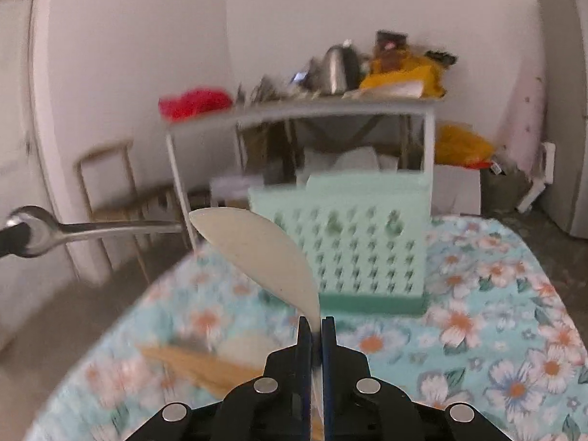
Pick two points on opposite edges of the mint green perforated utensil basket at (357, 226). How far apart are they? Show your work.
True span ≈ 15.2 cm
Opposite edges: (335, 308), (340, 173)
Apparent span = √((340 − 335)² + (308 − 173)²) = 135 px
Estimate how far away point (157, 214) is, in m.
1.71
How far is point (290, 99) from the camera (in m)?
0.93
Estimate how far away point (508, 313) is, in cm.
29.0
